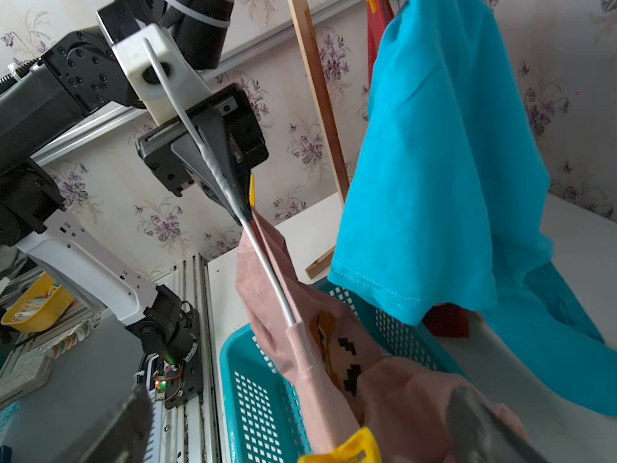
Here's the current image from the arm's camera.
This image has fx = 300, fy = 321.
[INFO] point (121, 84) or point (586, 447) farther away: Point (586, 447)
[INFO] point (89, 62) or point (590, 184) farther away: Point (590, 184)
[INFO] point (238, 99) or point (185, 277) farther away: Point (185, 277)
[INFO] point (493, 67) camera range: 17.4 centimetres
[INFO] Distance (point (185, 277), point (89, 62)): 60.4 centimetres
